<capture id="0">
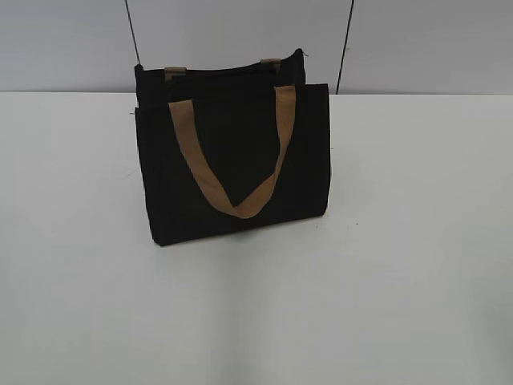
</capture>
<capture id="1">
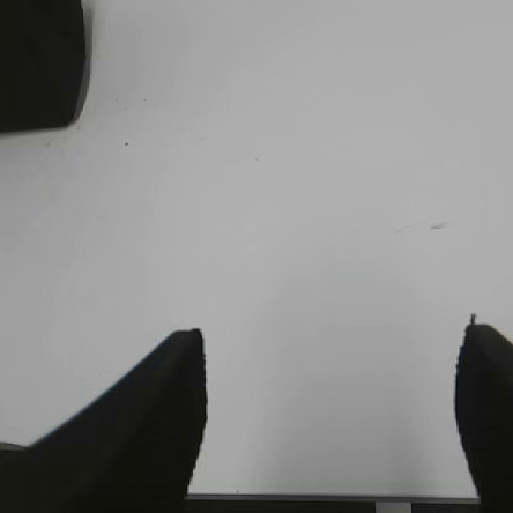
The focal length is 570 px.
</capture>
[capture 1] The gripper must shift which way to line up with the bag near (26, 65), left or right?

left

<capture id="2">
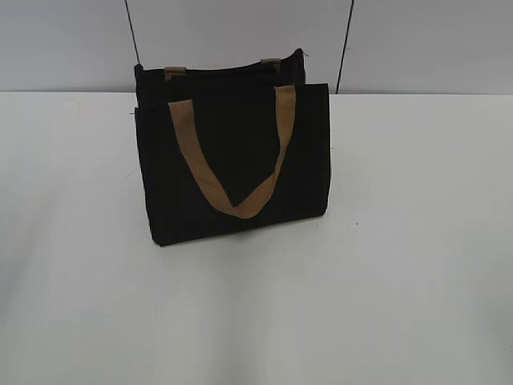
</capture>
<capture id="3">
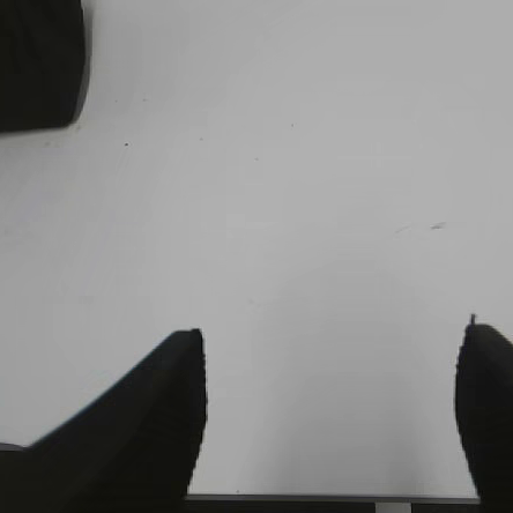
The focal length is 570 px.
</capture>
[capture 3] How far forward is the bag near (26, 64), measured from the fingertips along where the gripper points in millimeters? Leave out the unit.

297

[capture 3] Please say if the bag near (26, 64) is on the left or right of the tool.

left

